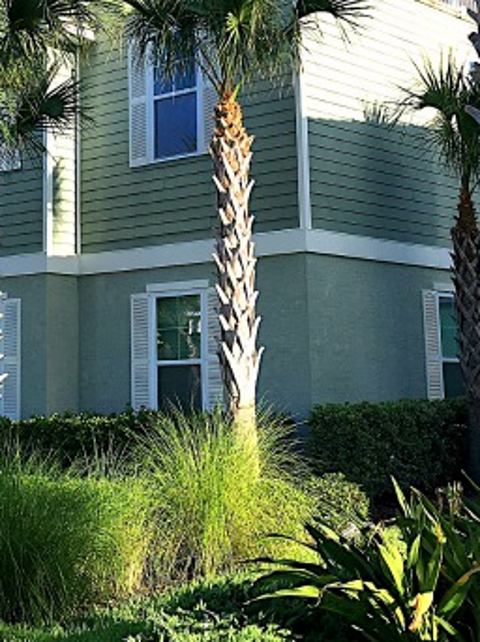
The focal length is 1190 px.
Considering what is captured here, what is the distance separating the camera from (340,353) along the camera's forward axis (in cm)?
1551

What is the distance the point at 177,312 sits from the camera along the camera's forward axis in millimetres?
16716

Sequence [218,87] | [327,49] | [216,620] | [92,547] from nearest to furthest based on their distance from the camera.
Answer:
[216,620], [92,547], [218,87], [327,49]

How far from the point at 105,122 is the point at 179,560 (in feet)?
30.8

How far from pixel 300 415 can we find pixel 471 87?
4.87m

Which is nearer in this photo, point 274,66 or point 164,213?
point 274,66

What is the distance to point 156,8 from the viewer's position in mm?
12710

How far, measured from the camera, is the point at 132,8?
505 inches

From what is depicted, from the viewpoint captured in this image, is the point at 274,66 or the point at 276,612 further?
the point at 274,66

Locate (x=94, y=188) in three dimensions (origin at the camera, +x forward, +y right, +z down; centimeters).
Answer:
(1767, -218, -198)

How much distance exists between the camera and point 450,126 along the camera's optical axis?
15641 mm

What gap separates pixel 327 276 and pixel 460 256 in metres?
1.85

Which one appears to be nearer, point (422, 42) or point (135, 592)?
point (135, 592)

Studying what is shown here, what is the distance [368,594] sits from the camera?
6229 mm

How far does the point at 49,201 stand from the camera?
17.5 m

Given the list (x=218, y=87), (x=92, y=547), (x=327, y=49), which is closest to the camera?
(x=92, y=547)

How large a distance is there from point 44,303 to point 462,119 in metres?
6.49

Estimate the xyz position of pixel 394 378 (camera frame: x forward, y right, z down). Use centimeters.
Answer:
(1651, 208, 74)

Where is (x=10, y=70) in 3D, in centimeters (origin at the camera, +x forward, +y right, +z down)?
(1125, -223, -242)

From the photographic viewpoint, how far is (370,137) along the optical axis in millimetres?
16535

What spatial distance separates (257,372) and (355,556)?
766 cm

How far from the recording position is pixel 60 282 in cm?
1754

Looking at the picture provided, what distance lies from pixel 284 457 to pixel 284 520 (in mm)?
2036
